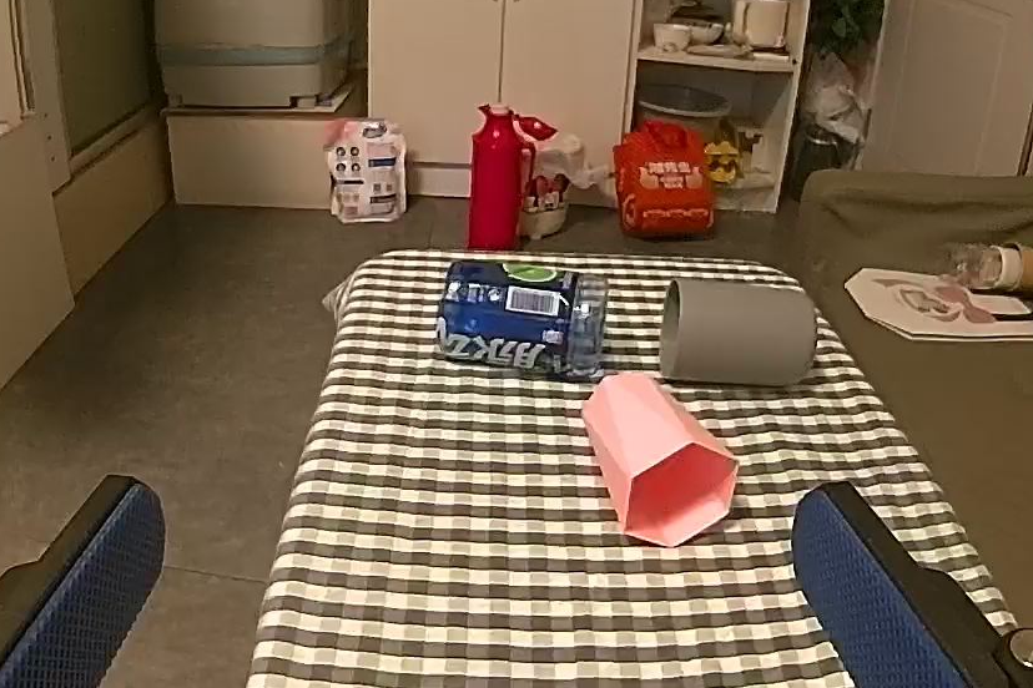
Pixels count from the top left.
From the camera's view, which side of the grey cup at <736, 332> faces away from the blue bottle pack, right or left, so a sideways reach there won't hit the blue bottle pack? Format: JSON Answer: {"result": "right"}
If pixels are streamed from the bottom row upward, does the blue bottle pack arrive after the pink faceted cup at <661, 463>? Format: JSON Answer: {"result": "yes"}
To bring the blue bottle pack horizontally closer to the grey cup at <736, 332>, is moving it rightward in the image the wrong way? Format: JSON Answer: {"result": "no"}
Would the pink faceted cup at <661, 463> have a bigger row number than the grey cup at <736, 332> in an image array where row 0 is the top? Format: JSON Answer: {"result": "yes"}
